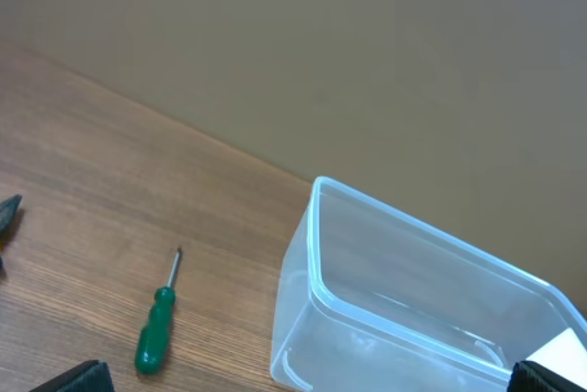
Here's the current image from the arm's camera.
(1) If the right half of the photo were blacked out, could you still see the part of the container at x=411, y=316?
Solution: No.
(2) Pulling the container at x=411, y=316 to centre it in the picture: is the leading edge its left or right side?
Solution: Left.
